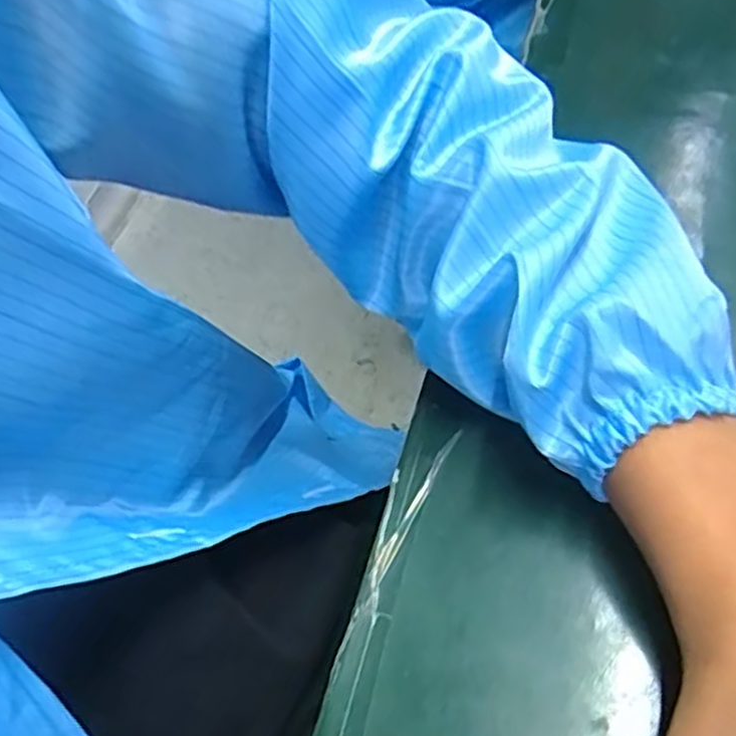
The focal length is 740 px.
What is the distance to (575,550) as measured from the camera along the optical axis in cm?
25.3

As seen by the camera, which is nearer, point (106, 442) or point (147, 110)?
point (147, 110)

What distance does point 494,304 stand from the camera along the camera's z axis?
0.254m

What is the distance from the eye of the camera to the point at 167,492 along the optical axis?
0.330 metres

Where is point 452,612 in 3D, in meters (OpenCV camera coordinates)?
(0.029, 0.084, 0.244)

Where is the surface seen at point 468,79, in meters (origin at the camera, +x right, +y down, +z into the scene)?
(0.038, -0.101, 0.283)

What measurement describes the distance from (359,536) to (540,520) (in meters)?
0.160

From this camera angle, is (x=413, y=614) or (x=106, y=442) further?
(x=106, y=442)

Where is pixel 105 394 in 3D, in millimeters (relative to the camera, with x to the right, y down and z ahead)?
(-86, 11, 271)

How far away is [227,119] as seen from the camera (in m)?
0.267

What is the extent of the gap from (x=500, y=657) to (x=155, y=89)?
204 mm

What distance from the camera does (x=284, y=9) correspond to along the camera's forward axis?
0.844ft

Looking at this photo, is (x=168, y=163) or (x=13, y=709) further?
(x=168, y=163)

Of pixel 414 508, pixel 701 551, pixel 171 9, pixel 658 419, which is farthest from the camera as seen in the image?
pixel 414 508

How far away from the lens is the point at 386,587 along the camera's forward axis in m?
0.254

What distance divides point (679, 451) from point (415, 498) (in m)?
0.100

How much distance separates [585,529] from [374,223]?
14.9cm

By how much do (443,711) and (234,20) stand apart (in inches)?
8.68

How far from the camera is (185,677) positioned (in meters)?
0.316

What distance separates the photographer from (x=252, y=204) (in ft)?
1.050

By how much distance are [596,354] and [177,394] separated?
0.163 meters

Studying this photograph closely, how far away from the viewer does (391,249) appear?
319mm

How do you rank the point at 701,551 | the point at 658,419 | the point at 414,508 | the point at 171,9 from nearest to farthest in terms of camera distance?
1. the point at 701,551
2. the point at 658,419
3. the point at 171,9
4. the point at 414,508
